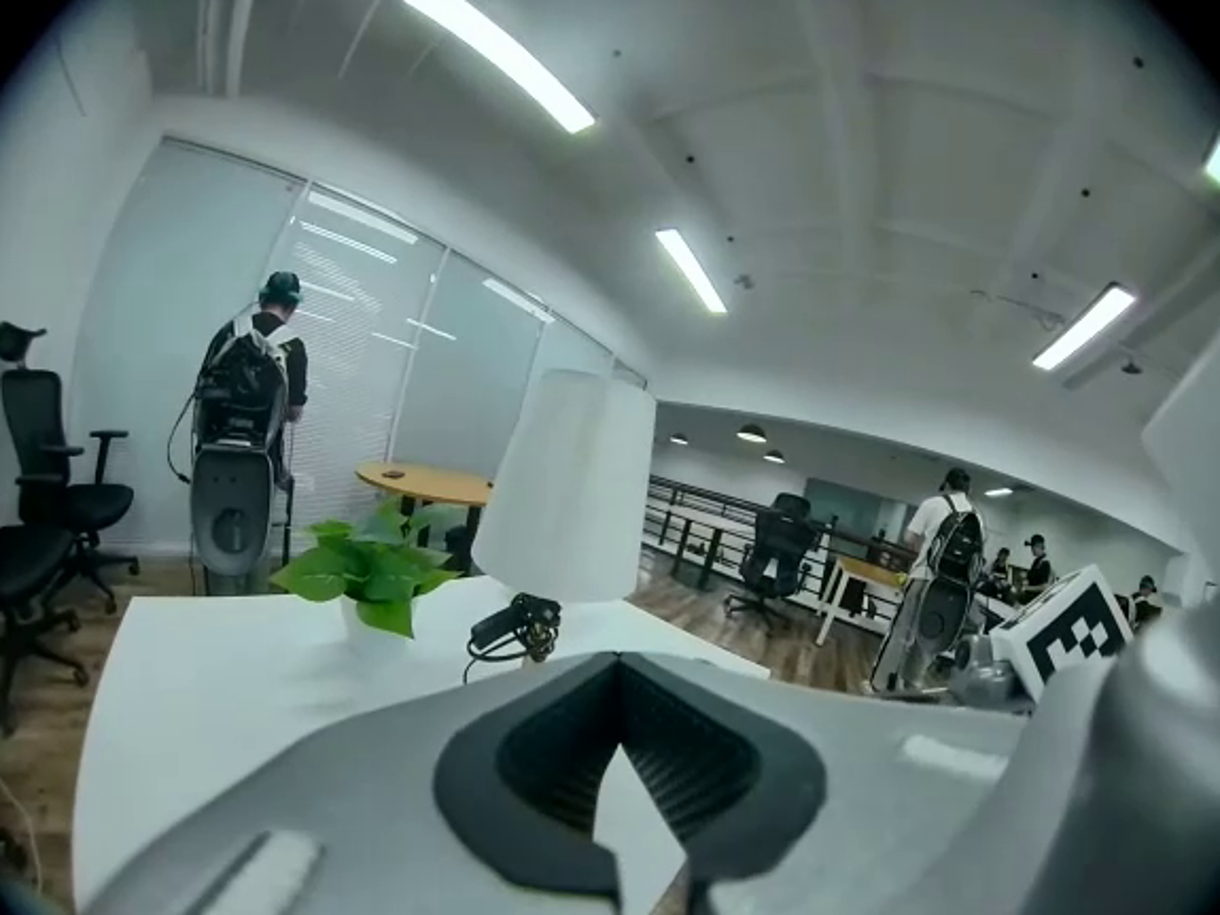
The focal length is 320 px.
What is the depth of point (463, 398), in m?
2.260
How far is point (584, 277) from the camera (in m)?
2.821
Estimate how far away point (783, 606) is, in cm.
308.6
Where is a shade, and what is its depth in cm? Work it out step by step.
Location: (559, 533)
Edge pixels: (546, 598), (600, 379)
Span in the image = sqrt((600 - 546)**2 + (598 - 379)**2) = 226 px
Physical span ~ 16.4 cm
Distance = focal length * physical span / span in the image = 320 * 16.4 / 226 = 23.2 cm
